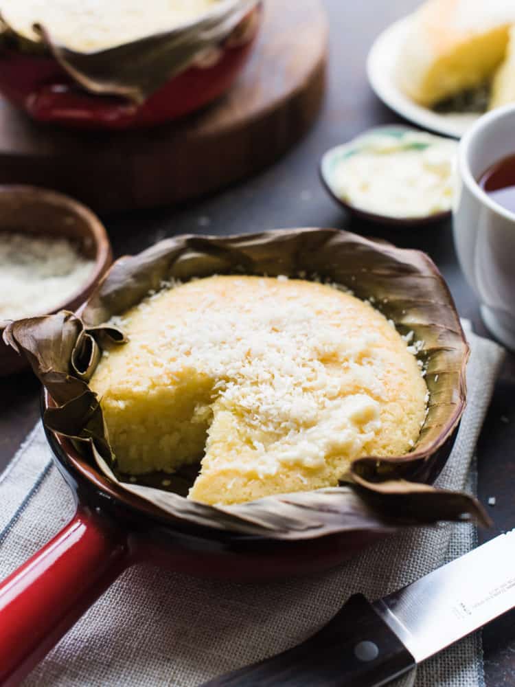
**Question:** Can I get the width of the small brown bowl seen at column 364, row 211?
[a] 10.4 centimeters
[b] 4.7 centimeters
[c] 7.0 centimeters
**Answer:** c

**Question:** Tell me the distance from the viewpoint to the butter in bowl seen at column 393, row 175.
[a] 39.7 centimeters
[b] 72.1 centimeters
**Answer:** b

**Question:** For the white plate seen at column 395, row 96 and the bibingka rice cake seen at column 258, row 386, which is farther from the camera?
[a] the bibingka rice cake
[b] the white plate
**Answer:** b

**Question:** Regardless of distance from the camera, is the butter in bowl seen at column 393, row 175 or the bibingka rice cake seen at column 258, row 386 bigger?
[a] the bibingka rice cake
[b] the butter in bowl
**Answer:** a

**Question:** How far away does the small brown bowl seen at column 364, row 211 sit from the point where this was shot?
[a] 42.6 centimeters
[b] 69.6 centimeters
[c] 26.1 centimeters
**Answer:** b

